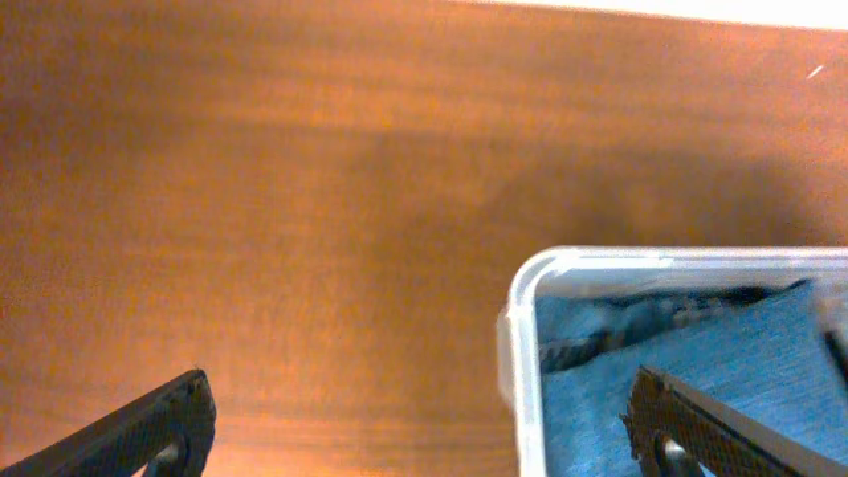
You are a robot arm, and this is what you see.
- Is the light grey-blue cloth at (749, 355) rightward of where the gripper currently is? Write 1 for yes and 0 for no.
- 1
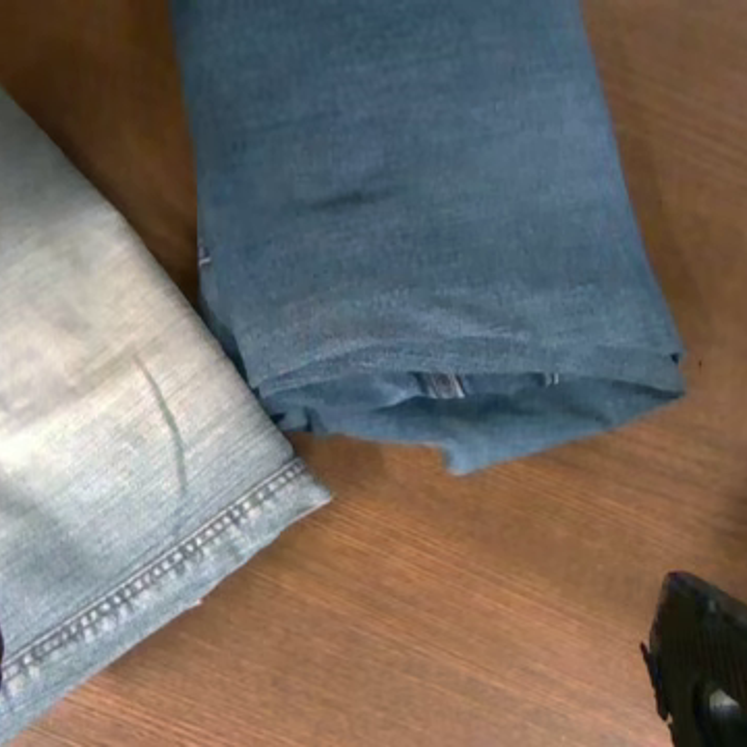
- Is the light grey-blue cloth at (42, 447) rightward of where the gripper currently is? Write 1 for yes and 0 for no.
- 0
